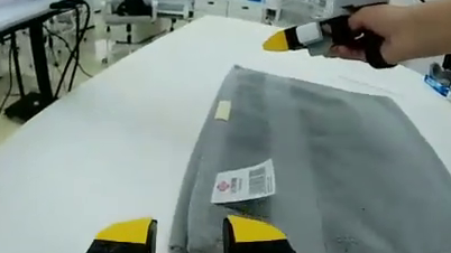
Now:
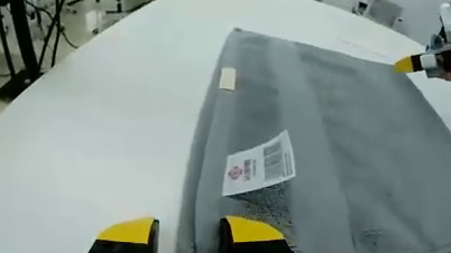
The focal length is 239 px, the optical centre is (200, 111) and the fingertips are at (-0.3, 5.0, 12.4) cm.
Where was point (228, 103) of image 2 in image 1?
[221, 130]
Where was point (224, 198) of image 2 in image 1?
[213, 205]
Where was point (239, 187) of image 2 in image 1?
[226, 197]
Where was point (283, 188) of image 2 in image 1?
[264, 201]
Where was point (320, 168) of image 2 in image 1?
[299, 187]
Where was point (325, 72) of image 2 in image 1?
[315, 104]
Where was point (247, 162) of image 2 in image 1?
[234, 180]
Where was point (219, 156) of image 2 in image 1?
[210, 172]
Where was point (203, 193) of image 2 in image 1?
[196, 199]
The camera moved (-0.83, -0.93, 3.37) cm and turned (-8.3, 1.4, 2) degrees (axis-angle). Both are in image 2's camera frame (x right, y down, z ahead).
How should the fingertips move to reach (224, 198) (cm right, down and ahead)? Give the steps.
Match in image 1: (213, 205)
Lens distortion: small
With the camera's turn undone = (213, 205) rotated by (8.3, -1.4, -2) degrees = (209, 166)
Shift in y = 166 - 198 = -32 px
Pixels from centre = 166 - 111 = 55 px
Depth = (focal length * move down - pixels from centre * move ahead) / shift = (239 * (-0.93) - 55 * 3.37) / (-32) = (-222.27 - 185.35) / (-32) = -407.62 / (-32) = 12.7 cm
Right of the camera ~ 1.3 cm
Down from the camera ~ 4.9 cm
Offset = (right, down, depth) - fingertips = (1.3, 4.9, 12.7) - (-0.3, 5.0, 12.4) = (1.6, -0.1, 0.3) cm
Would the fingertips close on that exact spot? yes
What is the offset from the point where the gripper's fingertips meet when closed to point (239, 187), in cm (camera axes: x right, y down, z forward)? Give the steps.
Match in image 1: (226, 197)
Lens distortion: small
With the camera's turn undone = (226, 197) rotated by (8.3, -1.4, -2) degrees = (221, 159)
Shift in y = 159 - 187 = -28 px
Pixels from centre = 159 - 111 = 48 px
Depth = (focal length * move down - pixels from centre * move ahead) / shift = (239 * (-0.93) - 48 * 3.37) / (-28) = (-222.27 - 161.76) / (-28) = -384.03 / (-28) = 13.7 cm
Right of the camera ~ 2.3 cm
Down from the camera ~ 4.6 cm
Offset = (right, down, depth) - fingertips = (2.3, 4.6, 13.7) - (-0.3, 5.0, 12.4) = (2.6, -0.4, 1.3) cm
Would the fingertips close on that exact spot? maybe
